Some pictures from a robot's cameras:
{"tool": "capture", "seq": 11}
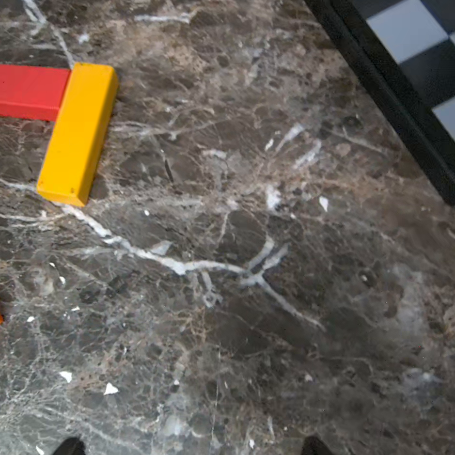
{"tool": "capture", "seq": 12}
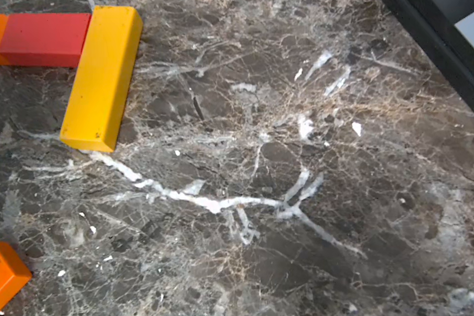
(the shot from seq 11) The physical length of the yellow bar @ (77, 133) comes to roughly 9.4 cm.
